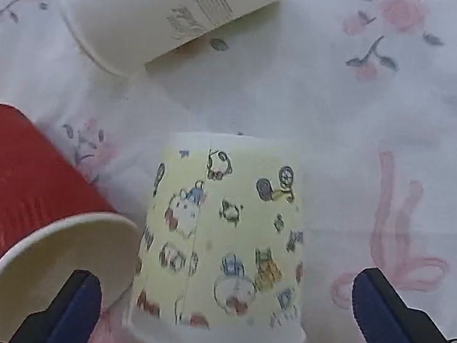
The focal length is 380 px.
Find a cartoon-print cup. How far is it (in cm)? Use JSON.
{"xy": [219, 268], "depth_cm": 11.0}
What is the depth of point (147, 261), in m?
0.121
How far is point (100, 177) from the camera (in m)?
0.195
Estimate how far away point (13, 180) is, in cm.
14.5
